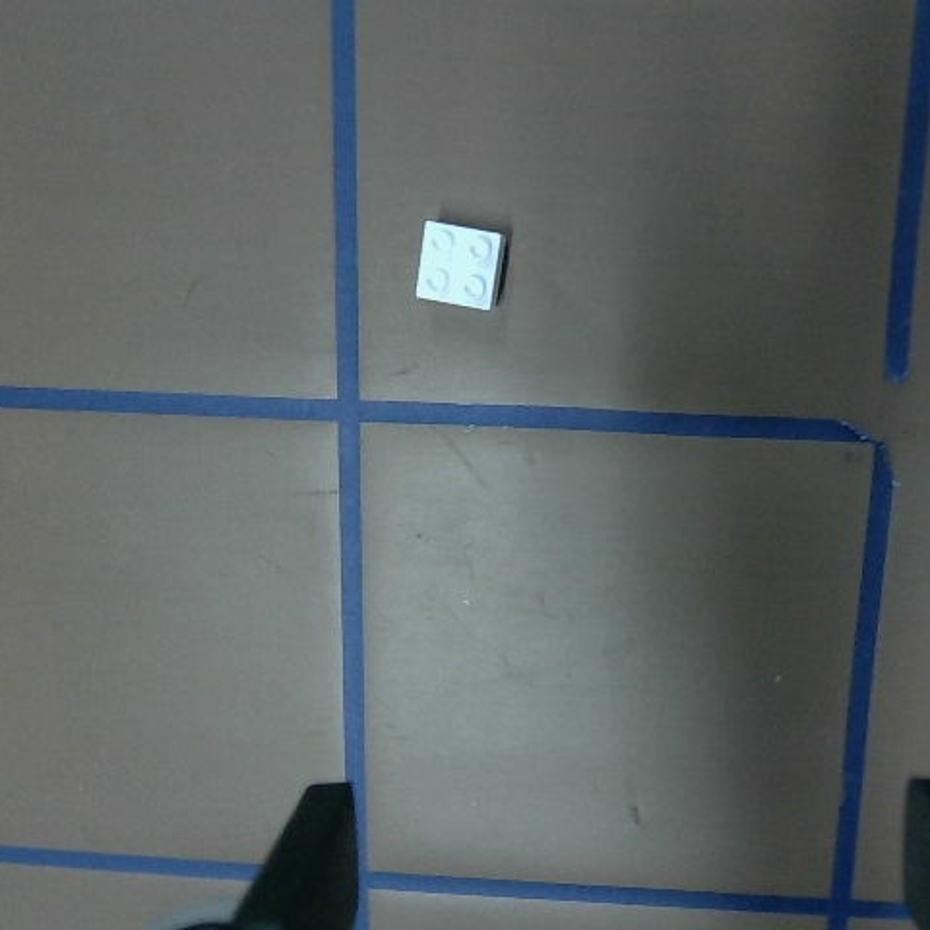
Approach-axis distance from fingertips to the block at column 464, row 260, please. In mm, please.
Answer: 213 mm forward.
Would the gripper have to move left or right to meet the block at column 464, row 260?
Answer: My answer: left.
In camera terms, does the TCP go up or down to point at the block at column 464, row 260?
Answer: That's a move up.
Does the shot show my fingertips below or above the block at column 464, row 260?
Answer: In the shot, the fingertips are below the block at column 464, row 260.
